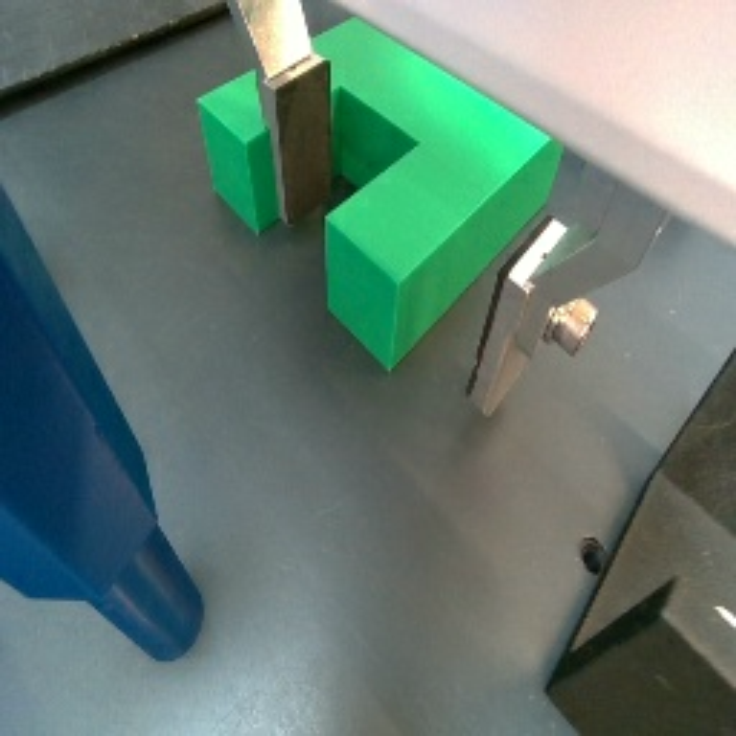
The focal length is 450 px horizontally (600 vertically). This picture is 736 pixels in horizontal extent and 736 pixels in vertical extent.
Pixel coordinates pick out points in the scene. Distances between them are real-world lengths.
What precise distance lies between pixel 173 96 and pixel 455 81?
0.137 m

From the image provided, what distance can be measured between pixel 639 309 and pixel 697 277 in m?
0.032

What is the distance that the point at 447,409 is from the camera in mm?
140

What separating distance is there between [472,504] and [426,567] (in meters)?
0.020

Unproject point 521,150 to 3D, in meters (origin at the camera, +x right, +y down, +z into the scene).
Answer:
(0.056, -0.057, 0.155)

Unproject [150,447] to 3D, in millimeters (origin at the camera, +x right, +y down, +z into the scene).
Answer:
(-61, 17, 130)

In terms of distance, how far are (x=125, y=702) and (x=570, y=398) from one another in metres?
0.138

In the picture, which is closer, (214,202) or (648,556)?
(648,556)

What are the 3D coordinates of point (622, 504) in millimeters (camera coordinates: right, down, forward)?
(75, 29, 128)

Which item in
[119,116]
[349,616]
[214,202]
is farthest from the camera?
[119,116]

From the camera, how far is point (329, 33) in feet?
0.628

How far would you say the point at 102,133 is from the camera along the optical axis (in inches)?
8.01

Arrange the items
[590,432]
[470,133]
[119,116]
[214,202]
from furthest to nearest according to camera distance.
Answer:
[119,116] > [214,202] > [470,133] > [590,432]

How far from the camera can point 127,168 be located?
0.629 ft

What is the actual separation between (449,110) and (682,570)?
132 millimetres

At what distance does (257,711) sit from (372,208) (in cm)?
10.5

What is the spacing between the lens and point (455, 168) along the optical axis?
0.487ft

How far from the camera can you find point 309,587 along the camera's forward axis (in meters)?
0.114

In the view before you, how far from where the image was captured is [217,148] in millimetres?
167

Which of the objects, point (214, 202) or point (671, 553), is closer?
point (671, 553)

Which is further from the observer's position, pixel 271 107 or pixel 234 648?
pixel 271 107

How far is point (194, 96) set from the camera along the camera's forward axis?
0.220m

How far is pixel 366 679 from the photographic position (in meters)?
0.104
